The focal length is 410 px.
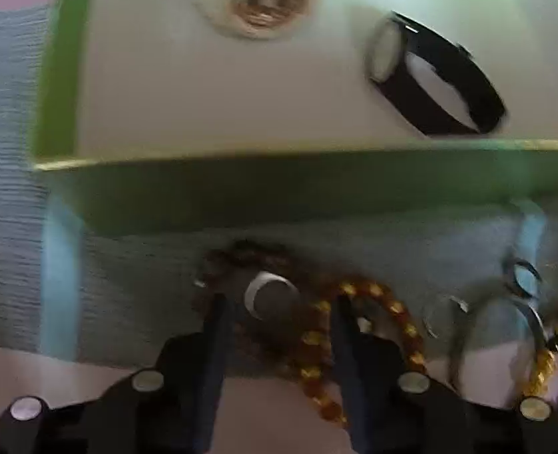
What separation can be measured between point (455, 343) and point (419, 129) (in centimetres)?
9.7

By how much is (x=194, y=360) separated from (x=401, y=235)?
0.355ft

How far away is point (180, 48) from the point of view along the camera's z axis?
16.8cm

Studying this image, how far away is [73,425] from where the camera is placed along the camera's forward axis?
7.0cm

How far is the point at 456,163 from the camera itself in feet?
0.361

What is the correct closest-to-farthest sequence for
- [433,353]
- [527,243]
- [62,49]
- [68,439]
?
[68,439] < [62,49] < [433,353] < [527,243]

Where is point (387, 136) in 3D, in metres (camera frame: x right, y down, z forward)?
(0.049, -0.041, 0.178)

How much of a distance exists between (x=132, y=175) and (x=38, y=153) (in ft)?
0.073

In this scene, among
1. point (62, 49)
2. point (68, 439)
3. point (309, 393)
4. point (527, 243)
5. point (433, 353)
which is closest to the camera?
point (68, 439)

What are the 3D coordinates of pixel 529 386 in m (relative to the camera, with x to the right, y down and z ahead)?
(0.120, 0.078, 0.160)

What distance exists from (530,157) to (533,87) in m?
0.143

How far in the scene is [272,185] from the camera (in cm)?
10.8

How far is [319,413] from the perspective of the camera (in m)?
0.142

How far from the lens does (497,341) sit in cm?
16.8

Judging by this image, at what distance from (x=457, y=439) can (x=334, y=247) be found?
0.338ft

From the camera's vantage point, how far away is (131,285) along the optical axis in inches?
5.59

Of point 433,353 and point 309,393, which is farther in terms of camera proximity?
point 433,353

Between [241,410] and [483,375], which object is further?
[483,375]

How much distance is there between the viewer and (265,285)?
152mm

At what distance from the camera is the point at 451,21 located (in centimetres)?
20.9

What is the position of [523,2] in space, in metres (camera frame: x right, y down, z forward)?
(0.179, -0.160, 0.227)

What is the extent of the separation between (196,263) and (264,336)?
0.037 metres

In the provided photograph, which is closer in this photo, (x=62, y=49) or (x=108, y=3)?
(x=62, y=49)
